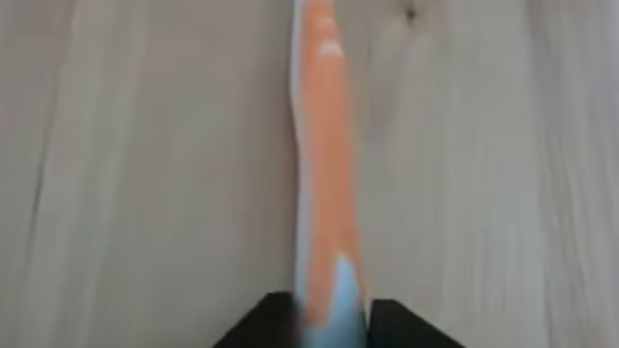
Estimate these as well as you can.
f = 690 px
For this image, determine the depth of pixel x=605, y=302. Close to 9.5 centimeters.
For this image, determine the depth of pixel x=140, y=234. Close to 7.6 centimeters.
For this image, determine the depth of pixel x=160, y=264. Close to 7.6 centimeters.
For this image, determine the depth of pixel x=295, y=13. Close to 9.0 centimeters.
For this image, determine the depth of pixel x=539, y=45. Close to 10.2 centimeters.
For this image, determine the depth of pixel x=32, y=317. Close to 6.9 centimeters.
